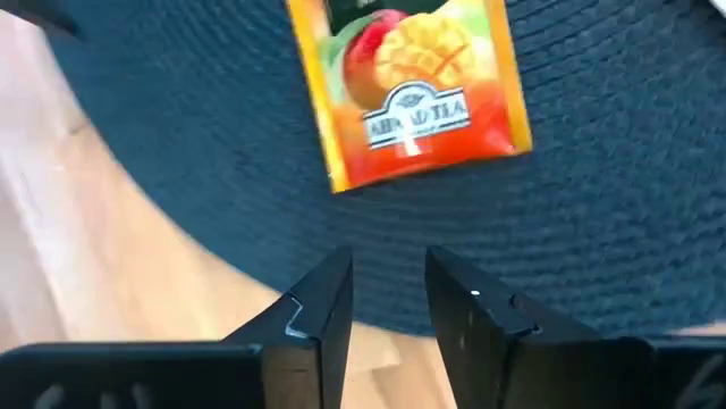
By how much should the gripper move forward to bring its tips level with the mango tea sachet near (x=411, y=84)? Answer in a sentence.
Counting only the direction the gripper points, the mango tea sachet near (x=411, y=84) is ahead of the jaw tips by 1.1 inches.

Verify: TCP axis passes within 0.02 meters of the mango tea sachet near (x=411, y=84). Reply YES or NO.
NO

